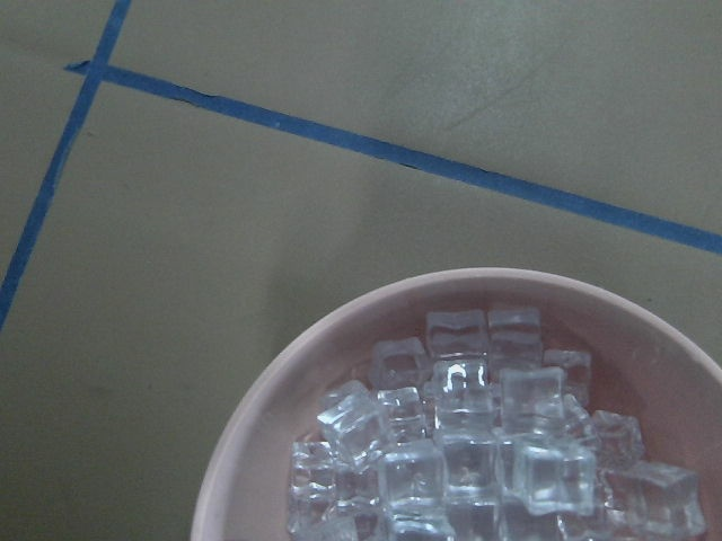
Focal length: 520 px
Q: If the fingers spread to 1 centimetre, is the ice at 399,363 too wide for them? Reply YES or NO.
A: YES
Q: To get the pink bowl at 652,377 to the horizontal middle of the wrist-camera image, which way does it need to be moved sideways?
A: left
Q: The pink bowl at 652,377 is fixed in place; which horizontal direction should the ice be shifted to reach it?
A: right
